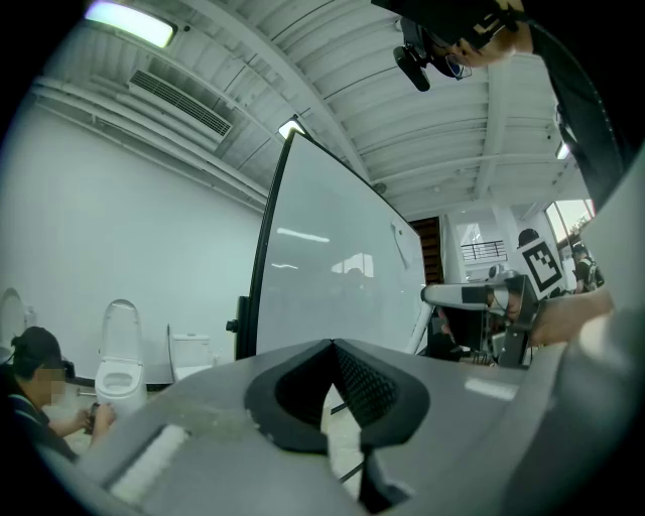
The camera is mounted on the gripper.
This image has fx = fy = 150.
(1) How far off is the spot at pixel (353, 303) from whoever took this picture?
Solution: Close to 0.465 metres.
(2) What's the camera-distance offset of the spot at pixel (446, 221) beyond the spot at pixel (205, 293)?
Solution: It's 0.652 metres deeper.
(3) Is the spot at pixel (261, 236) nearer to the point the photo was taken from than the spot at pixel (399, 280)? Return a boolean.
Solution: true
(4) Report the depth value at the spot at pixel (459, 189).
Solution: Roughly 1.761 metres from the viewpoint.
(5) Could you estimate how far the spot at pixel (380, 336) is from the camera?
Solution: The spot at pixel (380, 336) sits about 0.537 metres away.
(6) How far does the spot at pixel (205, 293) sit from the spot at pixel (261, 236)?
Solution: Around 1.884 metres, point to point.
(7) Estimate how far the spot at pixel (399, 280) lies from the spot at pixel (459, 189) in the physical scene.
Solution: Roughly 2.303 metres.
